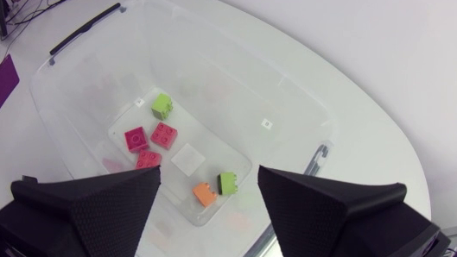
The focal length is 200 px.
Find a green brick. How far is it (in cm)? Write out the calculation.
Pixel: (162, 107)
Opposite edges: (156, 116), (168, 96)
Span in pixels = sqrt((168 - 156)**2 + (116 - 96)**2) = 23 px
Actual span ~ 3.8 cm
Distance = focal length * actual span / span in pixels = 200 * 3.8 / 23 = 33.0 cm
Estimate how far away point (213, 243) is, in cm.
25.3
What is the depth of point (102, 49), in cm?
21.4
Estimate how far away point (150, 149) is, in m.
0.306
